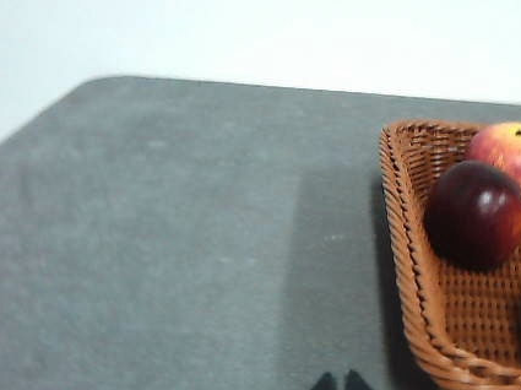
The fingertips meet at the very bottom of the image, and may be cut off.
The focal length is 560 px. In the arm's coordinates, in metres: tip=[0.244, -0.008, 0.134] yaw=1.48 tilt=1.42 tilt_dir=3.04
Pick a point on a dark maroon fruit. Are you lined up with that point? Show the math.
Dark maroon fruit: at (476, 214)
Going straight down, the gripper lands: below the image
Offset right in the image ≈ 0.083 m
Offset up in the image ≈ 0.208 m
Image right, in the arm's axes = (cos(yaw), sin(yaw)) = (cos(1.48), sin(1.48)) = (0.091, 0.996)
Image up, in the arm's axes = (-sin(yaw), cos(yaw)) = (-0.996, 0.091)
Move = offset right · image right + offset up · image up = 0.083 · (0.091, 0.996) + 0.208 · (-0.996, 0.091) = (-0.200, 0.102) m
Goal = tip + move = (0.244, -0.008) + (-0.200, 0.102) = (0.044, 0.094) m
Length of the move = √((-0.200)² + 0.102²) = 0.225 m
Lined up (within 0.02 m)? 0.225 ≥ 0.02, so no
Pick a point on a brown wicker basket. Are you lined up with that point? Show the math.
Brown wicker basket: at (430, 315)
Going straight down, the gripper lands: below the image
Offset right in the image ≈ 0.040 m
Offset up in the image ≈ 0.096 m
Image right, in the arm's axes = (cos(yaw), sin(yaw)) = (cos(1.48), sin(1.48)) = (0.091, 0.996)
Image up, in the arm's axes = (-sin(yaw), cos(yaw)) = (-0.996, 0.091)
Move = offset right · image right + offset up · image up = 0.040 · (0.091, 0.996) + 0.096 · (-0.996, 0.091) = (-0.092, 0.049) m
Goal = tip + move = (0.244, -0.008) + (-0.092, 0.049) = (0.152, 0.041) m
Length of the move = √((-0.092)² + 0.049²) = 0.104 m
Lined up (within 0.02 m)? 0.104 ≥ 0.02, so no
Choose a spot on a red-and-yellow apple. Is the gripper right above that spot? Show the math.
Red-and-yellow apple: at (516, 162)
Going straight down, the gripper lands: below the image
Offset right in the image ≈ 0.115 m
Offset up in the image ≈ 0.254 m
Image right, in the arm's axes = (cos(yaw), sin(yaw)) = (cos(1.48), sin(1.48)) = (0.091, 0.996)
Image up, in the arm's axes = (-sin(yaw), cos(yaw)) = (-0.996, 0.091)
Move = offset right · image right + offset up · image up = 0.115 · (0.091, 0.996) + 0.254 · (-0.996, 0.091) = (-0.243, 0.138) m
Goal = tip + move = (0.244, -0.008) + (-0.243, 0.138) = (0.001, 0.130) m
Length of the move = √((-0.243)² + 0.138²) = 0.279 m
Lined up (within 0.02 m)? 0.279 ≥ 0.02, so no
